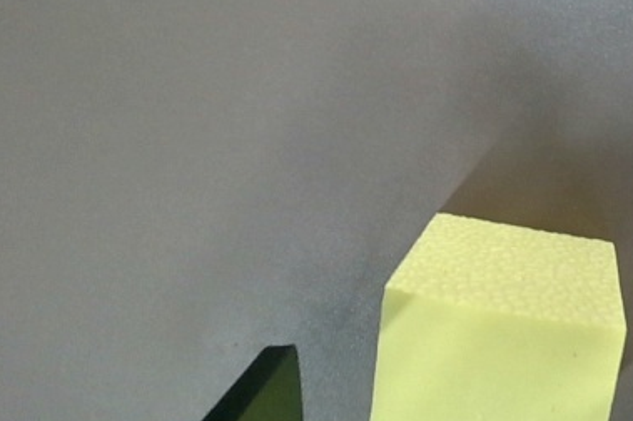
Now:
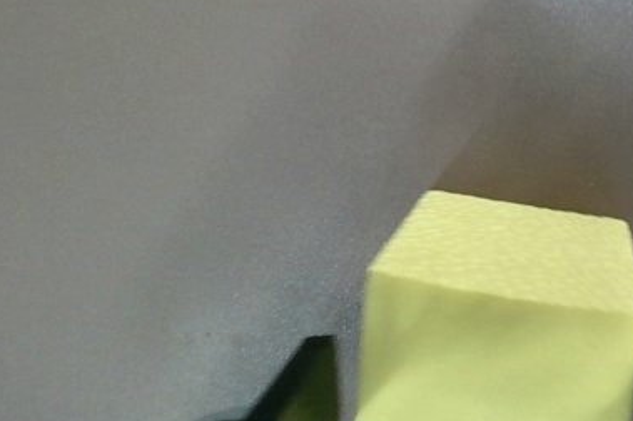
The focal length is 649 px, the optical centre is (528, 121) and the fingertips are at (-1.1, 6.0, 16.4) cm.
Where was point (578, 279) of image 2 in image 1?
[565, 296]
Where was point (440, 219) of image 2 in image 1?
[447, 241]
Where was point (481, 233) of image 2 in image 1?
[483, 253]
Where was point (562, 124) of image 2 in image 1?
[551, 154]
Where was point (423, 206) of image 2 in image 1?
[432, 228]
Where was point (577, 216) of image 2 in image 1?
[569, 238]
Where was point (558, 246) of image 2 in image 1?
[550, 266]
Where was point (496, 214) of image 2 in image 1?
[497, 236]
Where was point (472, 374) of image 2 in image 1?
[467, 377]
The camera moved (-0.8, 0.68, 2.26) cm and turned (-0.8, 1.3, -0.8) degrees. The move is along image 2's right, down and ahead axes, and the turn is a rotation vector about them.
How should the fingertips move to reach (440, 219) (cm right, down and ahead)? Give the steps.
Match in image 1: (447, 241)
Lens distortion: small
Without the rotation = (447, 241) rotated by (0.8, -1.3, 0.8) degrees = (431, 231)
Disparity in y = 231 − 219 = 12 px
Pixels from centre = 231 − 121 = 110 px
Depth = (focal length × move down − pixels from centre × move ahead) ÷ disparity = (649 × 0.68 − 110 × 2.26) ÷ 12 = (441.32 − 248.6) ÷ 12 = 192.72 ÷ 12 = 16.1 cm
Right of the camera = (x − centre x) × depth ÷ focal length = (440 − 528) × 16.1 ÷ 649 = -2.2 cm
Down from the camera = (y − centre y) × depth ÷ focal length = (219 − 121) × 16.1 ÷ 649 = 2.4 cm
From the fingertips = (right, down, depth) − fingertips = (-2.2, 2.4, 16.1) − (-1.1, 6.0, 16.4) = (-1.1, -3.6, -0.3) cm
Is that point where the fingertips would close? no
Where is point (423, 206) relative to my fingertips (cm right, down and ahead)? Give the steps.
Match in image 1: (432, 228)
Lens distortion: small
Without the rotation = (432, 228) rotated by (0.8, -1.3, 0.8) degrees = (416, 218)
Disparity in y = 218 − 206 = 12 px
Pixels from centre = 218 − 121 = 97 px
Depth = (focal length × move down − pixels from centre × move ahead) ÷ disparity = (649 × 0.68 − 97 × 2.26) ÷ 12 = (441.32 − 219.22) ÷ 12 = 222.1 ÷ 12 = 18.5 cm
Right of the camera = (x − centre x) × depth ÷ focal length = (423 − 528) × 18.5 ÷ 649 = -3.0 cm
Down from the camera = (y − centre y) × depth ÷ focal length = (206 − 121) × 18.5 ÷ 649 = 2.4 cm
From the fingertips = (right, down, depth) − fingertips = (-3.0, 2.4, 18.5) − (-1.1, 6.0, 16.4) = (-1.9, -3.6, 2.1) cm
Is that point where the fingertips would close? no
